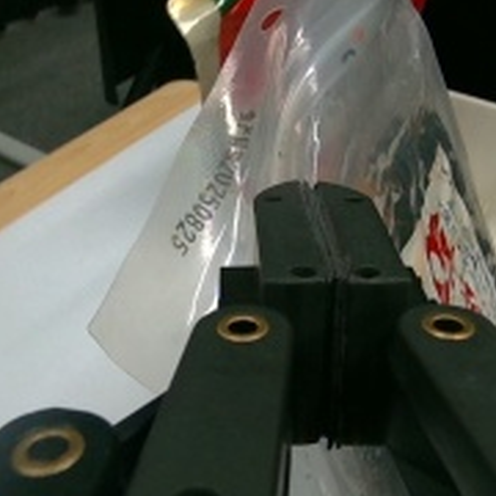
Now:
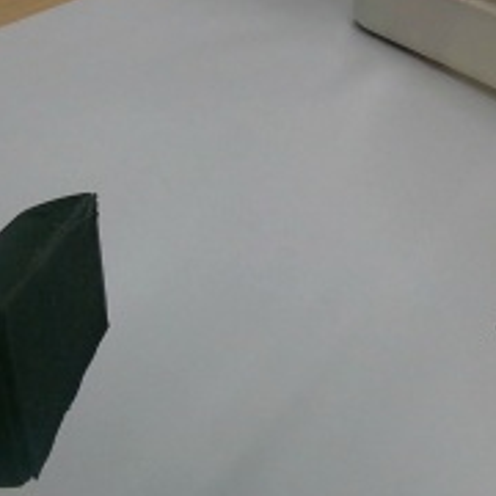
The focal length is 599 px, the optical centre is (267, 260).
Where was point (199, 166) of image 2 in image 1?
hidden
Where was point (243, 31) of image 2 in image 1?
[120, 264]
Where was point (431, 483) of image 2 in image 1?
out of view
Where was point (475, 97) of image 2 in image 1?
hidden
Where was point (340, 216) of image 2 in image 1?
hidden
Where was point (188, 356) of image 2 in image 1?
out of view
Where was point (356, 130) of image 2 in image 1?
hidden
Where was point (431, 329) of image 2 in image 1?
out of view
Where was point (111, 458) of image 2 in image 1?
out of view
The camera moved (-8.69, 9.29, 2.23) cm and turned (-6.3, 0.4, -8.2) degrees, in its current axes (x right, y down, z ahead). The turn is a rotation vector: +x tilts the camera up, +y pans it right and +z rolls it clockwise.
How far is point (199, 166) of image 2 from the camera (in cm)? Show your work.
Same point in image 1: hidden, so can't triangulate
Depth ≈ 30.2 cm
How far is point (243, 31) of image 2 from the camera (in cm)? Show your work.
Same point in image 1: (120, 264)
Lens distortion: small
Without the rotation = (120, 264) rotated by (6.3, -0.4, 8.2) degrees = (120, 177)
Disparity in y = 177 − 31 = 146 px
Pixels from centre = 177 − 260 = -83 px
Depth = (focal length × move down − pixels from centre × move ahead) ÷ disparity = (599 × 9.29 − (-83) × 2.23) ÷ 146 = (5564.71 − (-185.09)) ÷ 146 = 5749.8 ÷ 146 = 39.4 cm
